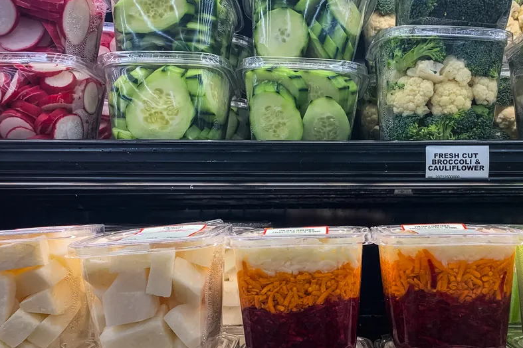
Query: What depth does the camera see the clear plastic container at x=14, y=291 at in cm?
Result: 43.6 cm
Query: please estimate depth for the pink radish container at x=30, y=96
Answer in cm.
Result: 46.8 cm
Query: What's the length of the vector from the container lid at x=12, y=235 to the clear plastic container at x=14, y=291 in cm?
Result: 4.6 cm
